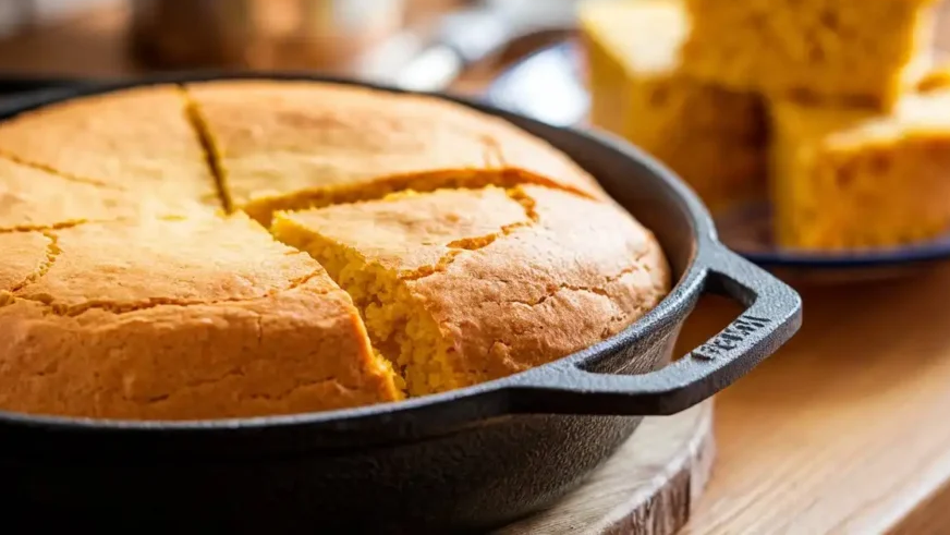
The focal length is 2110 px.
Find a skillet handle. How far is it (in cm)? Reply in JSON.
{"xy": [689, 369], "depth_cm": 50.0}
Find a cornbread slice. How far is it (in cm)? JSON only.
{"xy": [362, 145], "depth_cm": 59.1}
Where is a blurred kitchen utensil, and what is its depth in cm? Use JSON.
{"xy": [509, 12], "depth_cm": 93.0}
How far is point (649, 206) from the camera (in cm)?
60.8
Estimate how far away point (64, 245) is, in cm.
53.4
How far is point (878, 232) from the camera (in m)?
0.73
